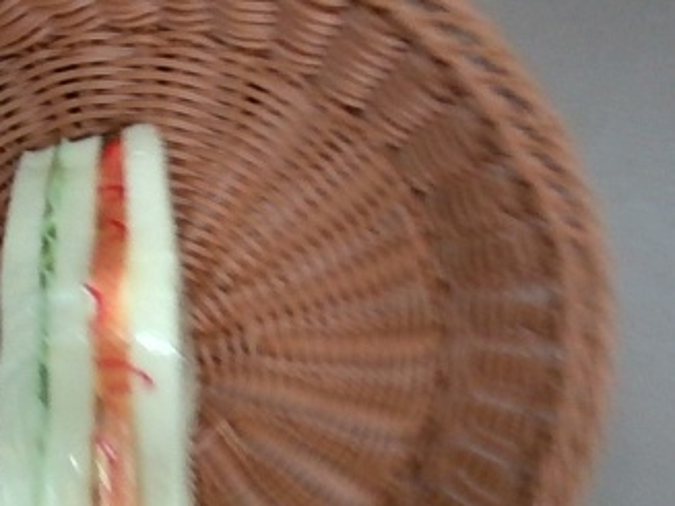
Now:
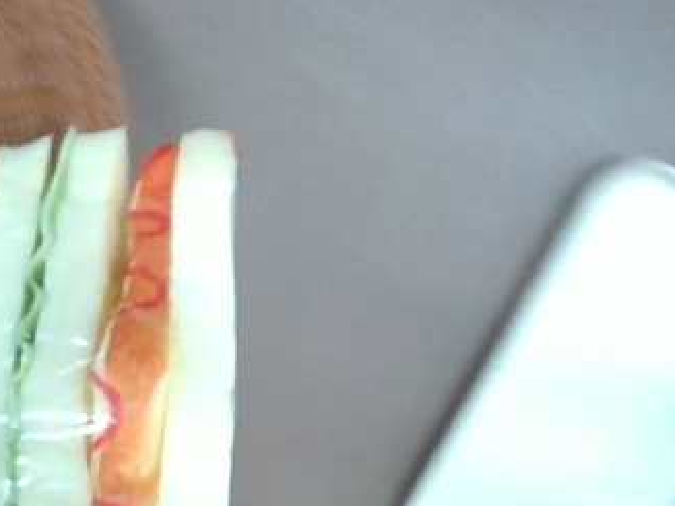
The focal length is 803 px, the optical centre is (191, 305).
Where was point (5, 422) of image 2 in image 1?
moved
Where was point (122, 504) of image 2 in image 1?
moved
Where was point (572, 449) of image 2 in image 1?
out of view
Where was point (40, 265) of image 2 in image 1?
moved
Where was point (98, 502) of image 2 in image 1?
moved
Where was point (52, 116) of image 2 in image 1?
[446, 371]
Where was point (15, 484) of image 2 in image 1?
moved
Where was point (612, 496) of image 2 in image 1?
out of view
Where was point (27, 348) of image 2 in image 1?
moved
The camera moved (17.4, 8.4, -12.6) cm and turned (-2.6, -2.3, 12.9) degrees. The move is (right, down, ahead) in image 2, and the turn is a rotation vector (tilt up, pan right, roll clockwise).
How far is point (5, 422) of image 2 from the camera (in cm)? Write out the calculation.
Same point in image 1: it moved, so can't triangulate
Depth by eye ≈ 12.5 cm
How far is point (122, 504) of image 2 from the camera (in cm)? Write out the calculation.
Same point in image 1: it moved, so can't triangulate
Depth by eye ≈ 12.1 cm
